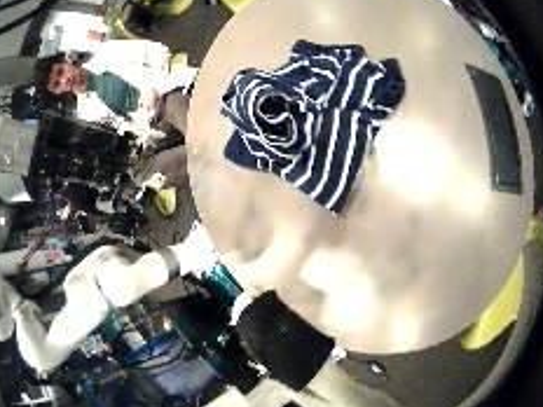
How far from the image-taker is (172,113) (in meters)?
0.667

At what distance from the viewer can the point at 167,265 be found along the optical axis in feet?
1.252

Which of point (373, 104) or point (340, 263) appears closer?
point (373, 104)

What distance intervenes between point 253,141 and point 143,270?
1.245 ft

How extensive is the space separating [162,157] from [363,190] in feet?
2.133

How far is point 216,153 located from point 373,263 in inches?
15.62

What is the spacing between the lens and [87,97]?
18.13 inches

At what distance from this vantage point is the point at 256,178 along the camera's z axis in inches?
14.30

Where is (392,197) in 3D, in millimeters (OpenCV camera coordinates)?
(197, -10, 266)

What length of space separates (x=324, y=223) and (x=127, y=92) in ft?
3.297

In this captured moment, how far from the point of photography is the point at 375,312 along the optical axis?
0.931 ft

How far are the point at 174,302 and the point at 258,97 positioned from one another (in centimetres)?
56.8

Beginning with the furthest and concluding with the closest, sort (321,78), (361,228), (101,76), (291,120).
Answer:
(101,76), (361,228), (321,78), (291,120)

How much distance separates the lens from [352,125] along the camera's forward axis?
0.238 metres

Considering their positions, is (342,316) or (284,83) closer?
(284,83)

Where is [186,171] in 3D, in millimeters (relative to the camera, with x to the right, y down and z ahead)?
(-319, -123, 610)

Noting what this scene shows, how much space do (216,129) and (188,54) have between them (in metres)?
1.804

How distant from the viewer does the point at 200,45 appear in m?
1.280

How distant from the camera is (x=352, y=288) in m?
0.303

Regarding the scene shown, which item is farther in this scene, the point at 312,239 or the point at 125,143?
the point at 312,239

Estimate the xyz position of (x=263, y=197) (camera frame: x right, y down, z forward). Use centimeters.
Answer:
(-1.6, -1.2, 36.2)

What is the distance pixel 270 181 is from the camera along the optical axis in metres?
0.351

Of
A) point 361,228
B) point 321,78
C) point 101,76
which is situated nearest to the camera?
point 321,78
